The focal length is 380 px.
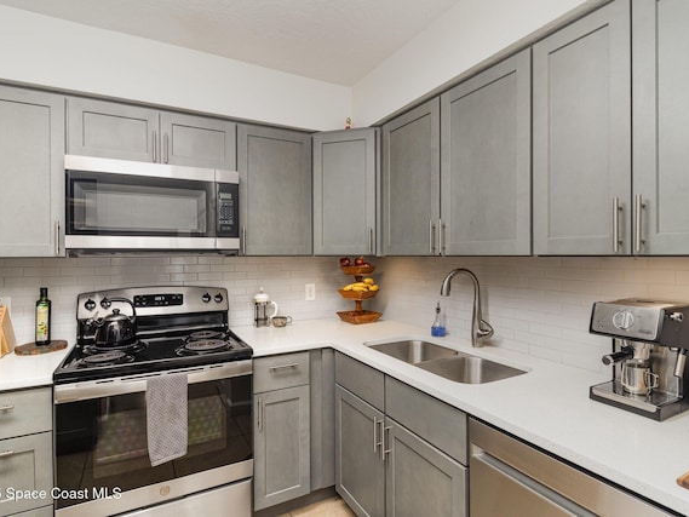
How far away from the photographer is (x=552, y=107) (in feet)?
4.49

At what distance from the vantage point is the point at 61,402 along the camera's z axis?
5.08ft

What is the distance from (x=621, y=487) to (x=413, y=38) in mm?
2108

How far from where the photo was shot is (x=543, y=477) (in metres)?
1.04

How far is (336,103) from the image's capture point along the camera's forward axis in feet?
8.66

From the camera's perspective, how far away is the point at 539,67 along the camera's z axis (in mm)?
1415

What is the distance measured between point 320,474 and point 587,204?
1869 mm

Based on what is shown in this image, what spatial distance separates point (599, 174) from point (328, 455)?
1.88 metres

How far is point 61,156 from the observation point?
182 cm

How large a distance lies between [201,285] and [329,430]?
3.86 feet

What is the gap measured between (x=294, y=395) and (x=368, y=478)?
0.54 meters

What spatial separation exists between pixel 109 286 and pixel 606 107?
8.10 ft

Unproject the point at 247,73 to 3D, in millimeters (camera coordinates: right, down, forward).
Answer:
(-588, -1124, 2323)

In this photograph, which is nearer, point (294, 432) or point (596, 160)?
point (596, 160)

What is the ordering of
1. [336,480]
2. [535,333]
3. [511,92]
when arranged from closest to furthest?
[511,92] → [535,333] → [336,480]

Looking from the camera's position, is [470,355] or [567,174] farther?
[470,355]

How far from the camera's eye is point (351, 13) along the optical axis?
187 cm

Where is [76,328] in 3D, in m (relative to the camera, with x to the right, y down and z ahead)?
(-1.48, 0.39, 2.11)

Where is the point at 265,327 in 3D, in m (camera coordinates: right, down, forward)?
(-0.52, 0.46, 2.53)

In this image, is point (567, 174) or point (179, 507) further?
point (179, 507)

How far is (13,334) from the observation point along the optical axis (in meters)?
1.96

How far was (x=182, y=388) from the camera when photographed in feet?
5.76

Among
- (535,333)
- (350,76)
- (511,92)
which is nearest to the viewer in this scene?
(511,92)
